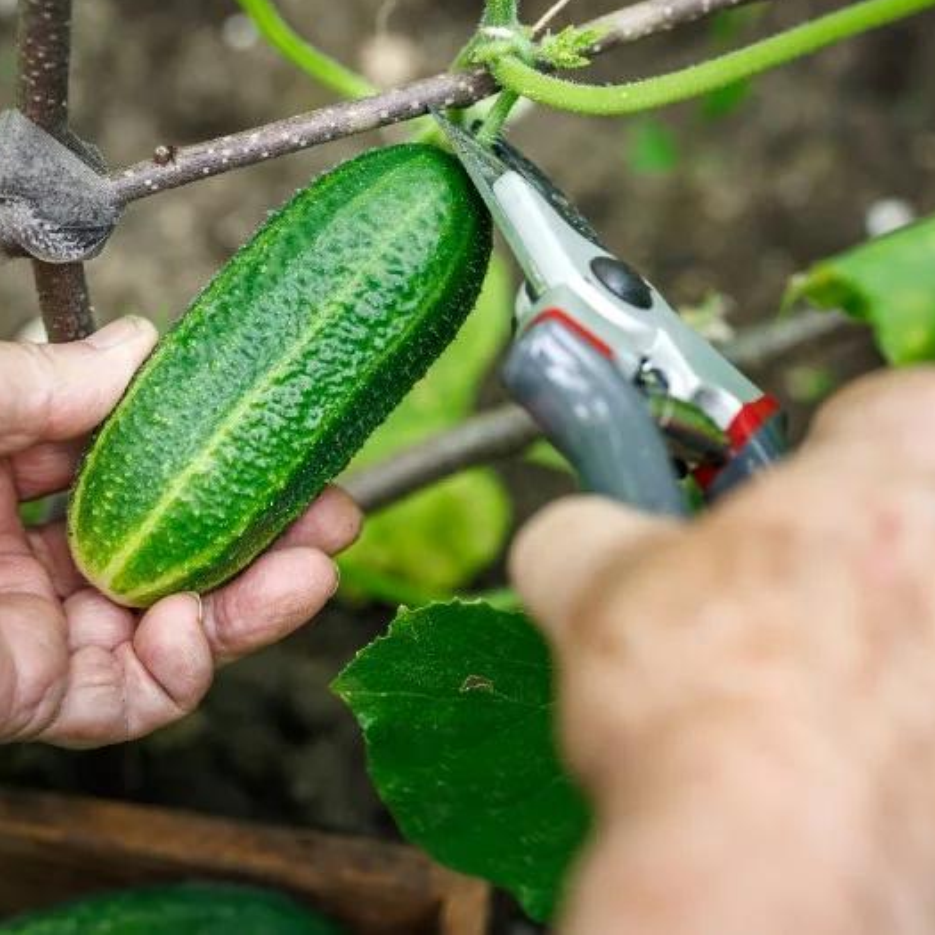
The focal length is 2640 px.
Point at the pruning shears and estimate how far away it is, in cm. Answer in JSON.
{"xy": [613, 353], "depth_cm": 52.8}
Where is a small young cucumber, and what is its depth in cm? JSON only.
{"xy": [280, 371], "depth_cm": 58.0}
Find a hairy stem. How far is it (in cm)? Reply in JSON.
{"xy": [761, 48], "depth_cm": 59.3}
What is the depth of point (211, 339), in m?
0.587
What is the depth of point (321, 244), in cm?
58.3
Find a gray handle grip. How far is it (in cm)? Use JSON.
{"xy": [593, 417], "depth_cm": 51.0}
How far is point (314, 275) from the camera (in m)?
0.582
